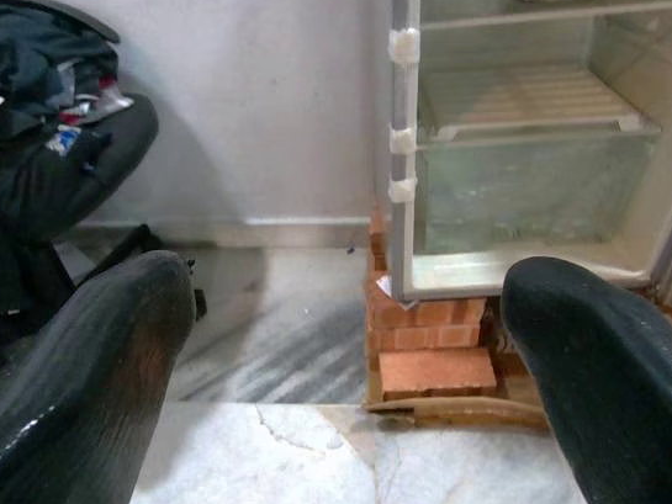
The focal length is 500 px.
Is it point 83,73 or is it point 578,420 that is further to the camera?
point 83,73

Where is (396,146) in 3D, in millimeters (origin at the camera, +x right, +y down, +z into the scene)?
(82, -144, 687)

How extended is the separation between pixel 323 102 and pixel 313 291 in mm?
435

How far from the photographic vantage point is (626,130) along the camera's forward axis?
0.773 meters

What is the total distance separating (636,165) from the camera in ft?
2.702

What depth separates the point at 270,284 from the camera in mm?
1233

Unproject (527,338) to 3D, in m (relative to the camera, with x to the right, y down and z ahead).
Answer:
(0.035, 0.016, 0.094)

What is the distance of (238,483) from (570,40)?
3.241ft

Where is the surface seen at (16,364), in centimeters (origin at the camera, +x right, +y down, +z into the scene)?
(-4.0, 1.4, 6.1)

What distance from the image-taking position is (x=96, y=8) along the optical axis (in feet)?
3.275

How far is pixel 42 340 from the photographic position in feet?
0.210

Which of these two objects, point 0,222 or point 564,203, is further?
point 564,203

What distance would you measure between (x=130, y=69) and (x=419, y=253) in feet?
2.417

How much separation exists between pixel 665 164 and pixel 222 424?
2.817ft

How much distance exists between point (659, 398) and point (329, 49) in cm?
105.7

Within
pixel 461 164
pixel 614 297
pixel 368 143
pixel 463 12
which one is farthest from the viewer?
pixel 368 143

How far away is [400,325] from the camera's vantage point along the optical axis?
0.929 metres

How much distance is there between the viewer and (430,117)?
81.1 cm

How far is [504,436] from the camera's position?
0.886 metres

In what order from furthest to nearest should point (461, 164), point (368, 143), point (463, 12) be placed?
point (368, 143)
point (461, 164)
point (463, 12)

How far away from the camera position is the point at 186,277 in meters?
0.099

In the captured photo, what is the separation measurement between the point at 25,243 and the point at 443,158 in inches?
25.60

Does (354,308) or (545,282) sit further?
(354,308)
